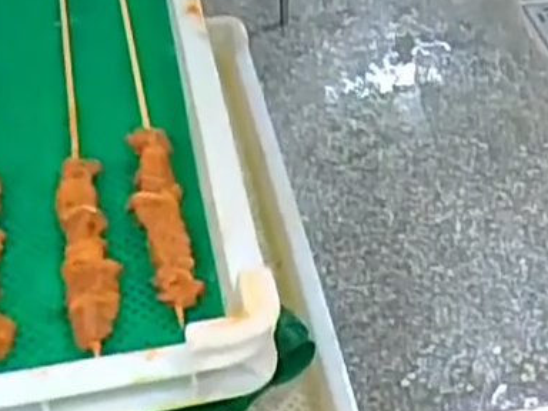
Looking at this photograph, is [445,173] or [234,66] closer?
[234,66]

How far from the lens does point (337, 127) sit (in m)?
2.01

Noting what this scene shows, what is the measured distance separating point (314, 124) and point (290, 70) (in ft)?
0.53

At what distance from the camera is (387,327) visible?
1.67 m

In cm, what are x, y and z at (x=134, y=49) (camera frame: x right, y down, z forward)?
(-12.6, -14.1, 86.5)

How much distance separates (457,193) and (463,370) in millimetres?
416

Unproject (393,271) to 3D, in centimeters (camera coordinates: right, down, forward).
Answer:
(22.1, 12.3, 174.6)

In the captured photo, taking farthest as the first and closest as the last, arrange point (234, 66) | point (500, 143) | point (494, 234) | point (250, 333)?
point (500, 143)
point (494, 234)
point (234, 66)
point (250, 333)

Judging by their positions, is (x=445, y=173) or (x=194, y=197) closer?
(x=194, y=197)

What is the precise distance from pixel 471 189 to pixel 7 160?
1299mm

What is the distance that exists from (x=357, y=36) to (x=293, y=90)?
0.866 feet

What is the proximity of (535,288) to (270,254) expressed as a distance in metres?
0.83

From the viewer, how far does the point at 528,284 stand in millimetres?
1759

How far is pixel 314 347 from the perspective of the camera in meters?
1.01

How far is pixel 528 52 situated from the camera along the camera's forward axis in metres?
2.25

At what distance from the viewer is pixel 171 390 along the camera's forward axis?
1.969ft

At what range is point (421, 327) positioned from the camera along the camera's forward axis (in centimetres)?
167.9

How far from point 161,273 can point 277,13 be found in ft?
5.18

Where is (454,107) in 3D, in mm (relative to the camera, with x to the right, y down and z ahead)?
(400, -217, 2085)

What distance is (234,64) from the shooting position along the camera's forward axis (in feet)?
4.05

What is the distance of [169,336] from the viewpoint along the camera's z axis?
64.3 centimetres

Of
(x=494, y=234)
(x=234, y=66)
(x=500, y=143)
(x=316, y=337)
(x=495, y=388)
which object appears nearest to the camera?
(x=316, y=337)
